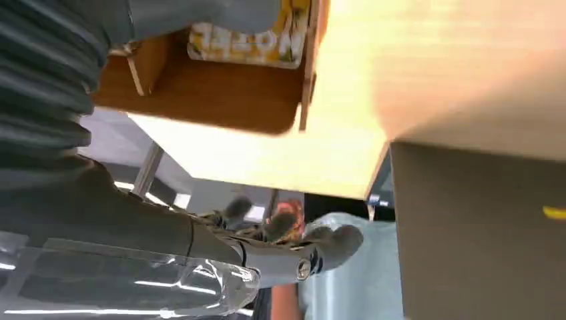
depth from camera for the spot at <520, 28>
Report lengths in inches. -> The spot at <520, 28> sits 9 in from the camera.
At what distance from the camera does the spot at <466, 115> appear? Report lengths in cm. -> Looking through the camera, the spot at <466, 115> is about 32 cm away.
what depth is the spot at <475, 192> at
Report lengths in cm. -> Seen from the camera, the spot at <475, 192> lies at a depth of 31 cm.
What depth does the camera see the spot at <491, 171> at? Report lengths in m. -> From the lens, the spot at <491, 171> is about 0.34 m away.
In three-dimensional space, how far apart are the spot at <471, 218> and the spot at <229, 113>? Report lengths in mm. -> The Euclidean distance from the spot at <471, 218> to the spot at <229, 113> measures 252 mm.
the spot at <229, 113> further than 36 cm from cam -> No
